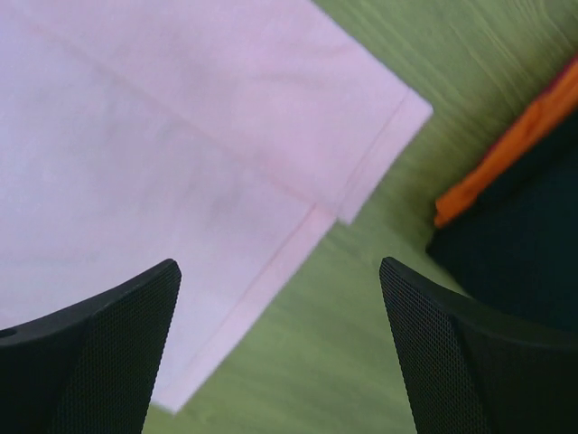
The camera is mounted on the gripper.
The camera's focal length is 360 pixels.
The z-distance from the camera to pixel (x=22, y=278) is 0.263 meters.
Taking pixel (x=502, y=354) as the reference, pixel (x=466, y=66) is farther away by 0.207 meters.
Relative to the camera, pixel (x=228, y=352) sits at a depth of 0.315 meters.
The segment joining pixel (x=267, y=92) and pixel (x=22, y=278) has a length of 0.227 meters.
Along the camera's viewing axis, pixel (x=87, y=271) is 0.269 meters out.
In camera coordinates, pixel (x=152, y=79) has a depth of 0.235 meters.
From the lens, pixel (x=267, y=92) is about 0.251 meters away.
